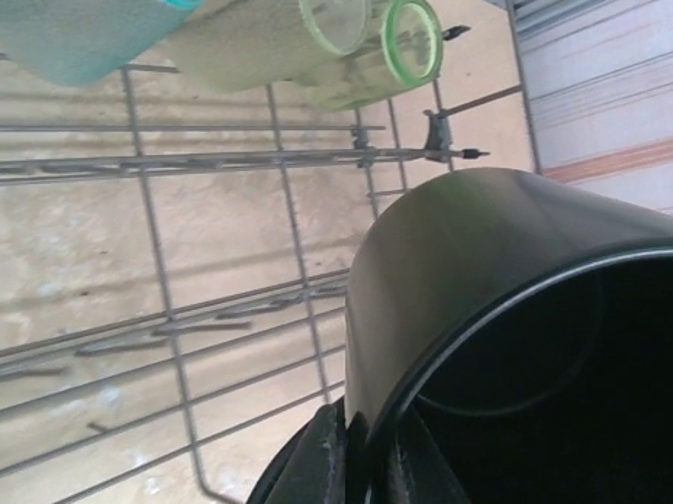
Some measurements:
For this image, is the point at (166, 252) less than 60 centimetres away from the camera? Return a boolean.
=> True
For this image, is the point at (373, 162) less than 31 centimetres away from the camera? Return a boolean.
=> False
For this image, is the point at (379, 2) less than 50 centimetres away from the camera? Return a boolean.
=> True
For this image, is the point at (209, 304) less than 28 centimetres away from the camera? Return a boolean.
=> False
